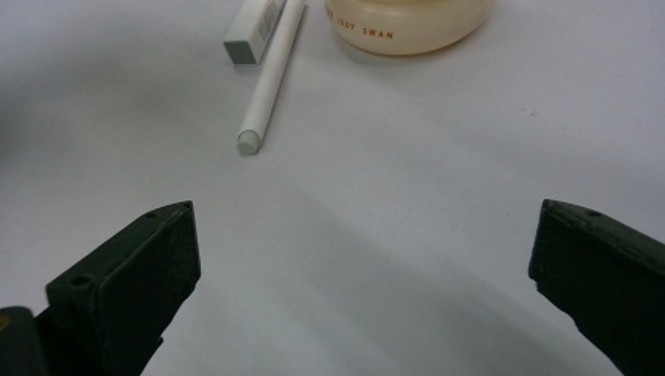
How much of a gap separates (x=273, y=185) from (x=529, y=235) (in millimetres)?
112

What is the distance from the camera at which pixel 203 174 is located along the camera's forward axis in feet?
0.580

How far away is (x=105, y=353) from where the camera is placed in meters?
0.057

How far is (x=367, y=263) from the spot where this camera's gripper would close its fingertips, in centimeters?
3.3

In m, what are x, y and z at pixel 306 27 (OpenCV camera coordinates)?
(-0.017, -0.113, 0.238)

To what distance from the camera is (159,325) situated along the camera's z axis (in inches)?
2.81

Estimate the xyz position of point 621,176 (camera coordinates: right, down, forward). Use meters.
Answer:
(0.120, -0.005, 0.139)

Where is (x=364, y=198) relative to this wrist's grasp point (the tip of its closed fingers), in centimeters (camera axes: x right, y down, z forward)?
(0.6, -0.4, 4.1)

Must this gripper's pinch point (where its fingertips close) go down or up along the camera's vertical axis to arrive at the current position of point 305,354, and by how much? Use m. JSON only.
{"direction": "down", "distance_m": 0.051}

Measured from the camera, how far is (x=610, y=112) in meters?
0.157

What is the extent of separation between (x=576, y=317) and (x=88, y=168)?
9.12 inches

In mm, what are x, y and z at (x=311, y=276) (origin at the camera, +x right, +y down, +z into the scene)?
(-8, 35, 137)

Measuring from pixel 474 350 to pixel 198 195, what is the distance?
13.7 cm

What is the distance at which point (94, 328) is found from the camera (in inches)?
2.19

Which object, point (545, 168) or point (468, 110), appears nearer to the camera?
point (545, 168)

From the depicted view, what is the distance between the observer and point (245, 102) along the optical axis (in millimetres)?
204

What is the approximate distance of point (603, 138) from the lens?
150 millimetres

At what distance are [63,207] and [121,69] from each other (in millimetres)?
119

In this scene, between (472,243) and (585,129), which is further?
(585,129)

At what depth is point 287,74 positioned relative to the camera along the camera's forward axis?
0.212 metres

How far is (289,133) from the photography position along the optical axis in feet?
0.600

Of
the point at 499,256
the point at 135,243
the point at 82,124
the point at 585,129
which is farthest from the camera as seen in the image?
the point at 82,124

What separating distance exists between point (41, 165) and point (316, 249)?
182 millimetres

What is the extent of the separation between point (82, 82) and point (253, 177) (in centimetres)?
17.9

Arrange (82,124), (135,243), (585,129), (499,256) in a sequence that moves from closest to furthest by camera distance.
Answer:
(135,243), (499,256), (585,129), (82,124)

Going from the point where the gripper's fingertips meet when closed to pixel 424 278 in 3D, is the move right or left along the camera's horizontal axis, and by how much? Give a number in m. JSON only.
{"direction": "right", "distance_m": 0.026}

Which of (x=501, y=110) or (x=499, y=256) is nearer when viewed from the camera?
(x=499, y=256)
